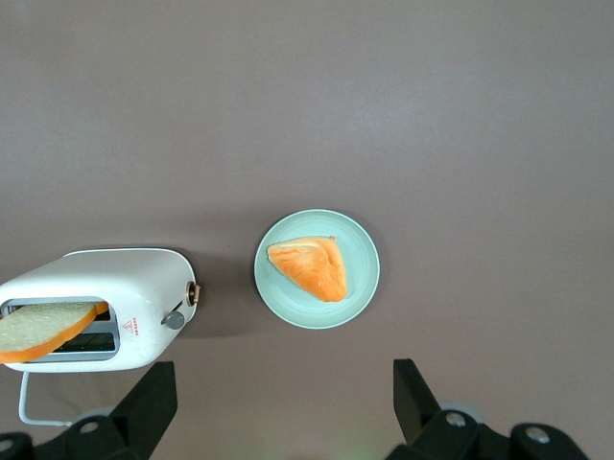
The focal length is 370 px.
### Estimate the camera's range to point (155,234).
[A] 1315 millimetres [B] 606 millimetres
[B] 606 millimetres

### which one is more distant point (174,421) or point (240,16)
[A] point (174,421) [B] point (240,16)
[A] point (174,421)

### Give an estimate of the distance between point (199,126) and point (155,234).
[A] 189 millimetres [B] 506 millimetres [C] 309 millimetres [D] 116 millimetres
[A] 189 millimetres

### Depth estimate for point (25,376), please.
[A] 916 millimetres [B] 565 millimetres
[B] 565 millimetres

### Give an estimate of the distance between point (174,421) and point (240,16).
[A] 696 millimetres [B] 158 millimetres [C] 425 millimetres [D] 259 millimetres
[A] 696 millimetres

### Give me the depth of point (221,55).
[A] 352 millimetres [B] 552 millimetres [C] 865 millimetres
[B] 552 millimetres

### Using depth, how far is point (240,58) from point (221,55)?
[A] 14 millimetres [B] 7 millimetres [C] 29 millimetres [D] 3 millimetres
[C] 29 millimetres

